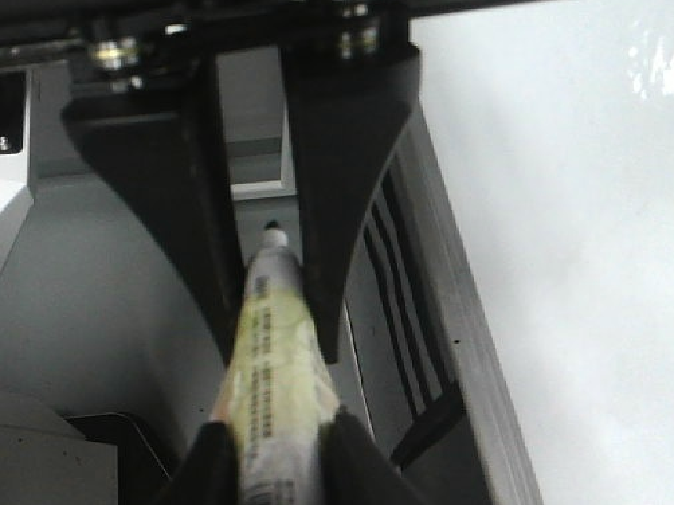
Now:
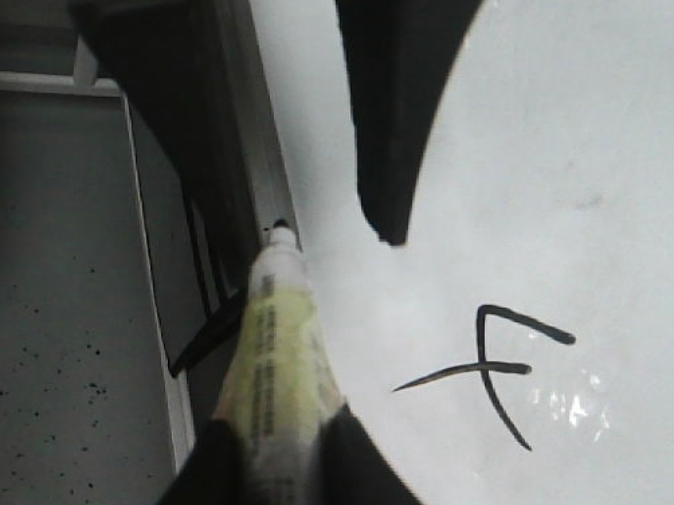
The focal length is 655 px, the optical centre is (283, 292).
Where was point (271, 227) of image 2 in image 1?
[463, 339]
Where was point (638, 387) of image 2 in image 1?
out of view
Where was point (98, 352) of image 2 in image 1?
hidden
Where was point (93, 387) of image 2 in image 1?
hidden
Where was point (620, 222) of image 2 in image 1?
out of view
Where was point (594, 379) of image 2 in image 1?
out of view
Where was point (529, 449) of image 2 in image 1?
out of view
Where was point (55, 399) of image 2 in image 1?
hidden
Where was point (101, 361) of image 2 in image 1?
hidden
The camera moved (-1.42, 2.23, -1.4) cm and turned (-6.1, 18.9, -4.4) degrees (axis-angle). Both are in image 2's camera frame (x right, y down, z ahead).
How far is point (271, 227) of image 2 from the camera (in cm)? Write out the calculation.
Same point in image 1: (463, 339)
Lens distortion: small
With the camera's turn undone = (463, 339) rotated by (6.1, -18.9, 4.4) degrees = (241, 273)
Shift in y = 273 - 227 = 46 px
Pixels from centre = 273 - 292 = -19 px
Depth = (focal length * move down - pixels from centre * move ahead) / shift = (655 * 2.23 - (-19) * (-1.4)) / 46 = (1460.65 - 26.6) / 46 = 1434.05 / 46 = 31.2 cm
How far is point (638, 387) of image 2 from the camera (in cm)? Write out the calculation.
Same point in image 1: out of view, so can't triangulate
Depth by eye: about 23.8 cm
